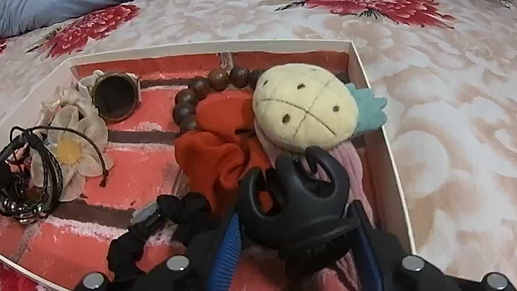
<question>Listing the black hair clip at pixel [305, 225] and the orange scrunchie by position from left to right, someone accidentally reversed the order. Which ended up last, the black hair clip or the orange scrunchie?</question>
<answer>The orange scrunchie.</answer>
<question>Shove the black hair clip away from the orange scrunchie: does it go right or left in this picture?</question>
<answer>Right.</answer>
